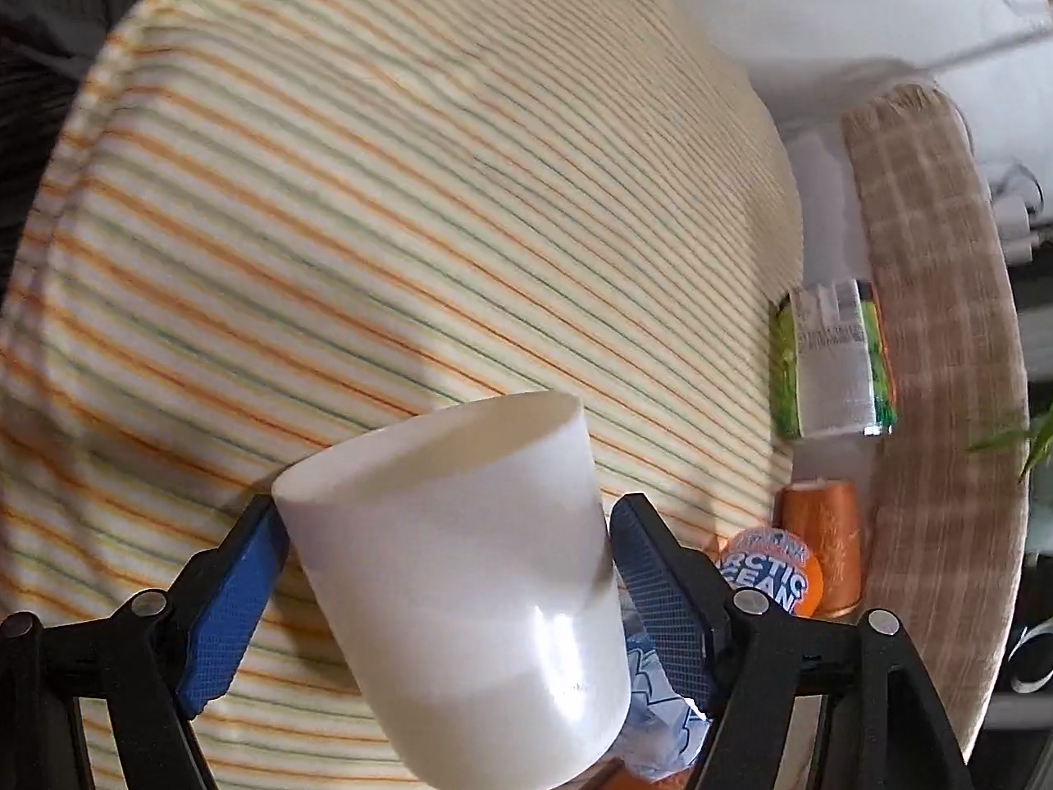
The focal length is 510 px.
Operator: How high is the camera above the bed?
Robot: 0.139 metres
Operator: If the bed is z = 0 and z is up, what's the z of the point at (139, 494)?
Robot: 0.000 metres
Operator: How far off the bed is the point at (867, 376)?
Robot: 0.069 metres
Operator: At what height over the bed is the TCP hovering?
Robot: 0.024 metres
